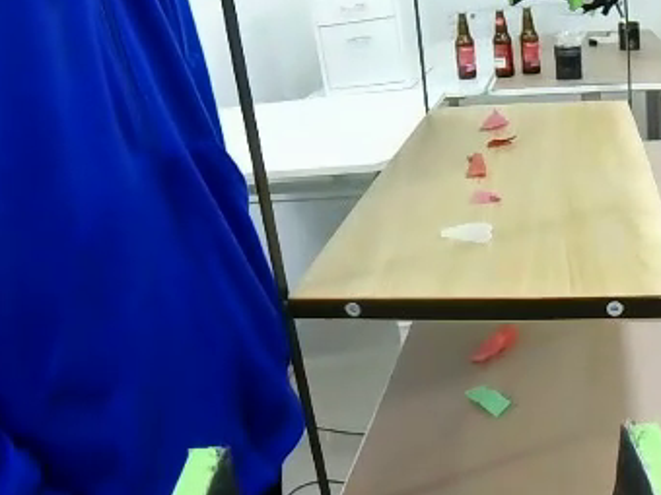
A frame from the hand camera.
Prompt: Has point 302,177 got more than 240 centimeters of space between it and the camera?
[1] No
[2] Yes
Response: 1

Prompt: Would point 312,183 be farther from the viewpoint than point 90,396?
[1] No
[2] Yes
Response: 2

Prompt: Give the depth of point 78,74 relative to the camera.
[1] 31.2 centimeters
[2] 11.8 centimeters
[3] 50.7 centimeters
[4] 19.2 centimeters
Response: 3

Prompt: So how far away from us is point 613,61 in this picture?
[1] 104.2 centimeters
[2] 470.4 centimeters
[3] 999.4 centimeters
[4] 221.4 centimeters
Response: 4

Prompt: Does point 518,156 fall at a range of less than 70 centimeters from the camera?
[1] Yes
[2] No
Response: 1

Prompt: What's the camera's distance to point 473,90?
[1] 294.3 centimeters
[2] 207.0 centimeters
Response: 2

